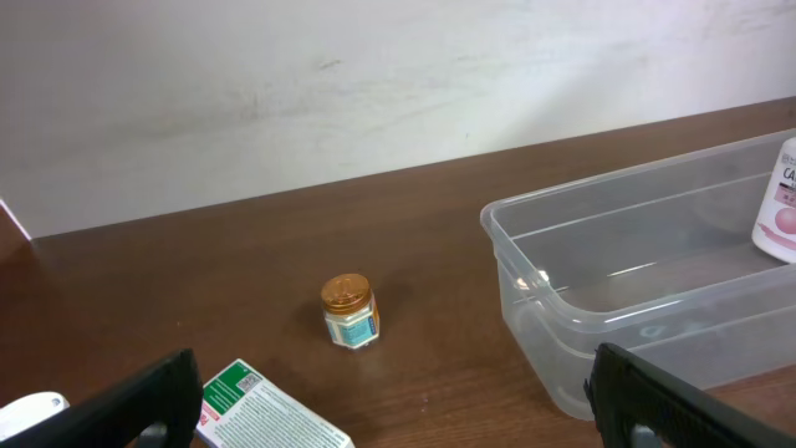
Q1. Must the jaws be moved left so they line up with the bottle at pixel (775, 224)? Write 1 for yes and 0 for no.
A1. 0

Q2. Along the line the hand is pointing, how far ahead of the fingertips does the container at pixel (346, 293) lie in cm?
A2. 18.9 centimetres.

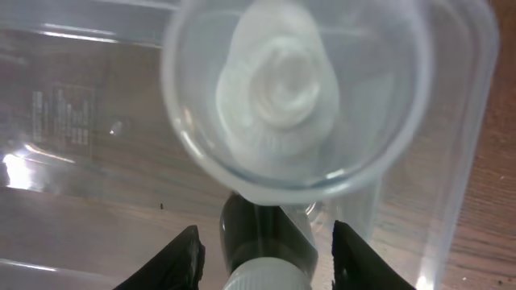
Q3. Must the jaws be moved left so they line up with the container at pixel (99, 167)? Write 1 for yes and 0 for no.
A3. 1

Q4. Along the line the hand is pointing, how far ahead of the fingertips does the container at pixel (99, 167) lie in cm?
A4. 9.1 centimetres.

